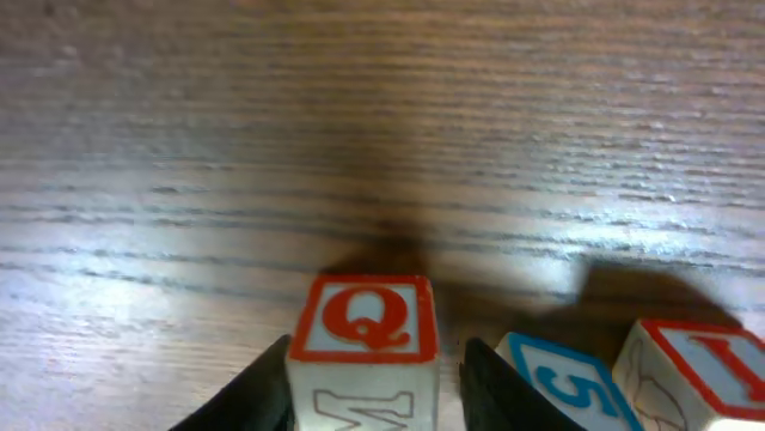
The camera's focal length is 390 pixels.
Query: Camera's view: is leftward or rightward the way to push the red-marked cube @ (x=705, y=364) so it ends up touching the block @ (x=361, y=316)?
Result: leftward
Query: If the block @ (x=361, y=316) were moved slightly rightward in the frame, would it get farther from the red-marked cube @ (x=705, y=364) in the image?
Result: no
